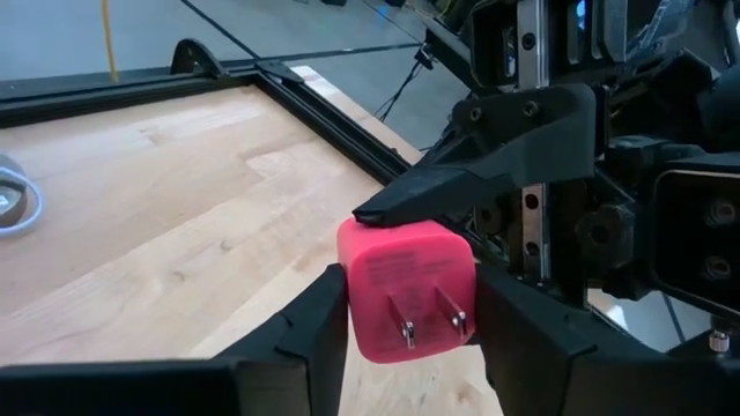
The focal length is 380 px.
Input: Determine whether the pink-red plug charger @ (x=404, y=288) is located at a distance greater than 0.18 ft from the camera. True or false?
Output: True
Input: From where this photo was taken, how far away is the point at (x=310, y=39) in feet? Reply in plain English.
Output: Roughly 9.6 ft.
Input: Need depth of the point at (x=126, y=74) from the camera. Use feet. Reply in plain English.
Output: It's about 1.3 ft away.
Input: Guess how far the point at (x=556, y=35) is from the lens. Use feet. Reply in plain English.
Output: It's 0.5 ft away.
